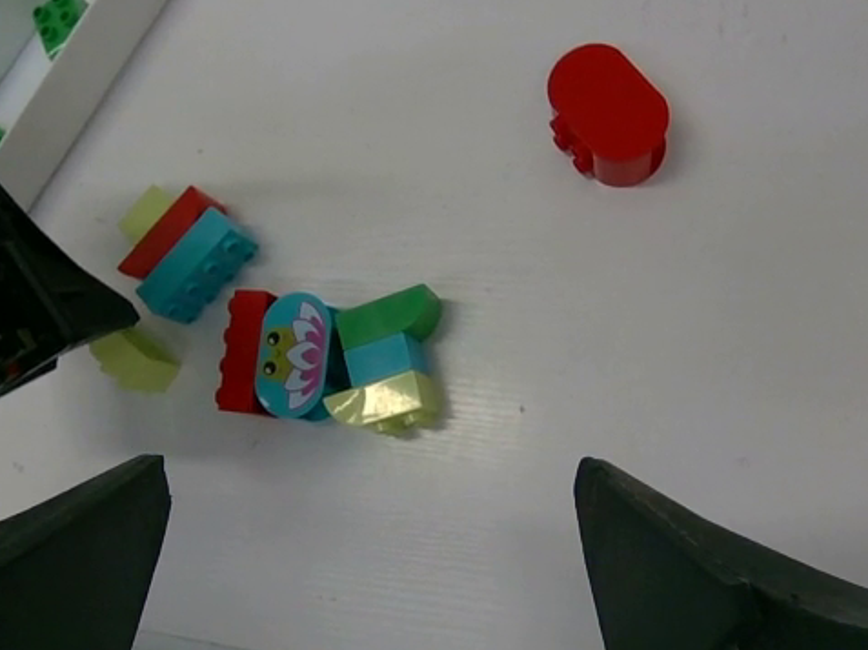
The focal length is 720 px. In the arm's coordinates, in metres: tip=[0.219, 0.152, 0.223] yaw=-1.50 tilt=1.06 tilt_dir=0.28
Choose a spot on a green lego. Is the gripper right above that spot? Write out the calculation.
Green lego: at (59, 15)
Spot straight below the gripper: (534, 486)
Gap right in the picture ≈ -0.279 m
Gap up in the picture ≈ 0.287 m
Picture right, in the arm's axes = (cos(yaw), sin(yaw)) = (cos(-1.50), sin(-1.50)) = (0.071, -0.997)
Picture up, in the arm's axes = (-sin(yaw), cos(yaw)) = (0.997, 0.071)
Move = gap right × picture right + gap up × picture up = -0.279 × (0.071, -0.997) + 0.287 × (0.997, 0.071) = (0.266, 0.299) m
Target = tip + move = (0.219, 0.152) + (0.266, 0.299) = (0.485, 0.451) m
Length of the move = √(0.266² + 0.299²) = 0.400 m
Lined up (within 0.02 m)? 0.400 ≥ 0.02, so no
